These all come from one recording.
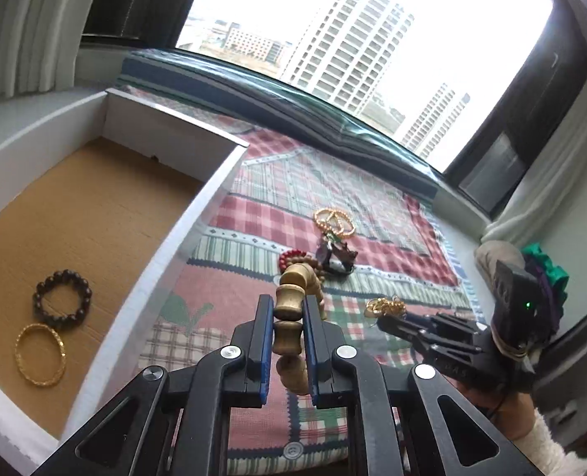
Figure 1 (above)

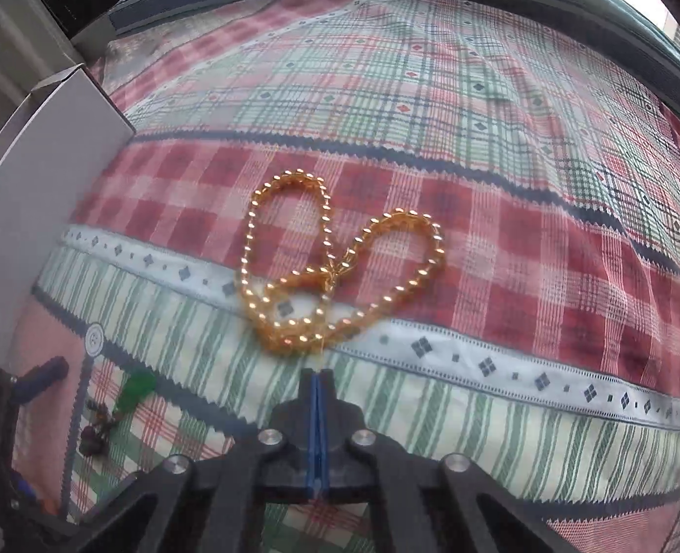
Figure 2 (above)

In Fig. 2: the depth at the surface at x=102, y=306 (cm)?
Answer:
Roughly 15.4 centimeters.
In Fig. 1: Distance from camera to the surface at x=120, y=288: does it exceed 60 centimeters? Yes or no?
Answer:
no
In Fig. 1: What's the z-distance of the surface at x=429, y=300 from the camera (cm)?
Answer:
That's 52.4 centimeters.
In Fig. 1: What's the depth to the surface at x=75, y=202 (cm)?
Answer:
Somewhere near 26.6 centimeters.
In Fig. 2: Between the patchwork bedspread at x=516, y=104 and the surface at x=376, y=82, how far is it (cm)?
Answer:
About 10.9 centimeters.
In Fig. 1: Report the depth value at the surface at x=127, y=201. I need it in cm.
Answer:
Close to 32.0 centimeters.
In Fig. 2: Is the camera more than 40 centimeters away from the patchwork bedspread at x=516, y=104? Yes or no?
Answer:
no
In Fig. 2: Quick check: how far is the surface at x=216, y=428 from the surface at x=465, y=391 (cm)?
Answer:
It's about 11.7 centimeters.
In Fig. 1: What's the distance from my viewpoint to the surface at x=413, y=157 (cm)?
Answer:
Around 91.1 centimeters.
